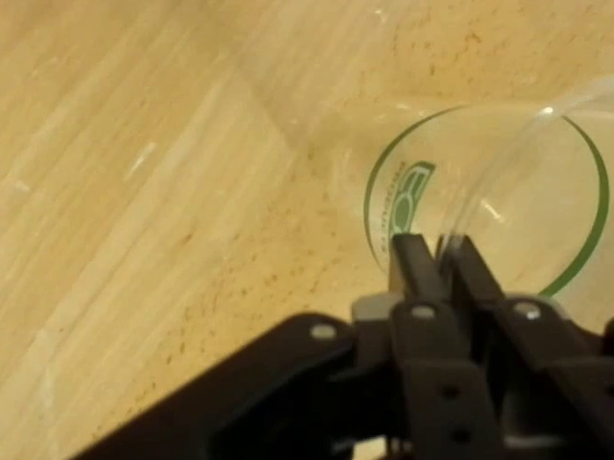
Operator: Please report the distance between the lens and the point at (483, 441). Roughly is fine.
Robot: 9 cm
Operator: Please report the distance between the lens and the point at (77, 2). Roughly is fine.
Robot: 25 cm
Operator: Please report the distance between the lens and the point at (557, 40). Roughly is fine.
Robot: 28 cm
